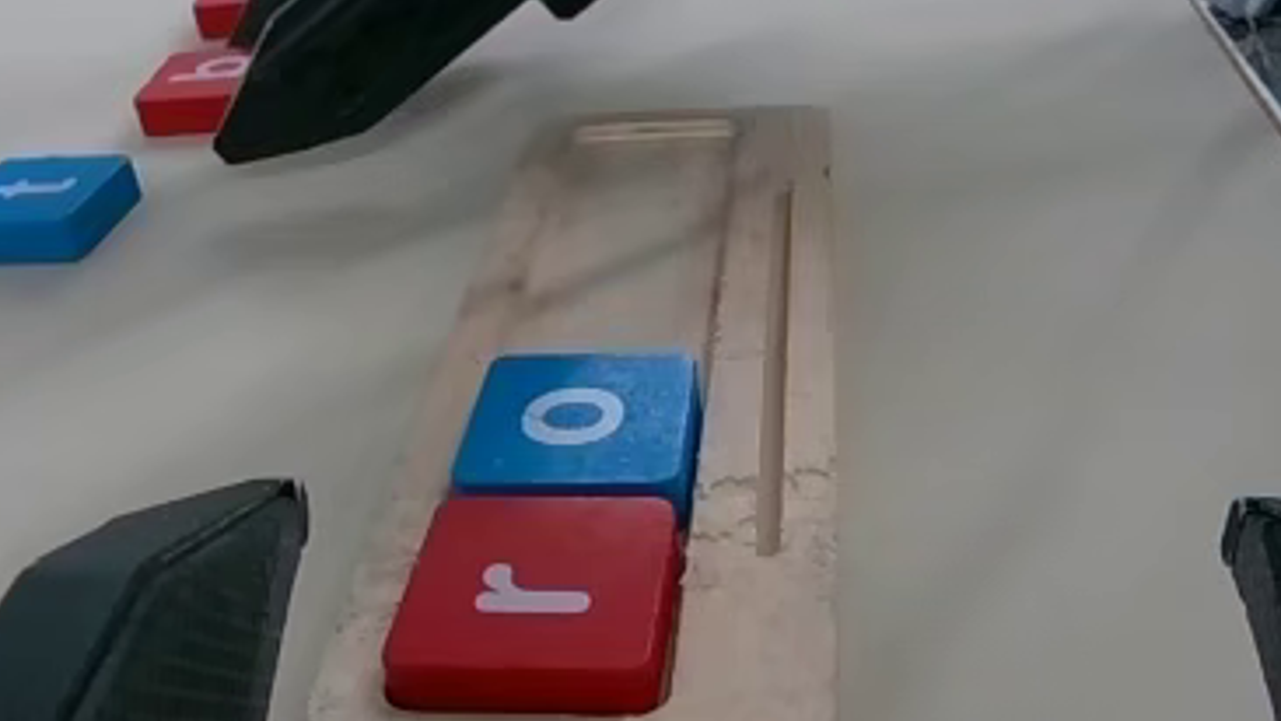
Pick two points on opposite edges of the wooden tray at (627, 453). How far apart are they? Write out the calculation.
True size ≈ 5.8 cm
Endpoints: (407, 453), (834, 453)
Apparent size = 834 - 407 = 427 px
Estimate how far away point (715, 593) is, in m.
0.162
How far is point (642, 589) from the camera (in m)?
0.158
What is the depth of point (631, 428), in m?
0.182
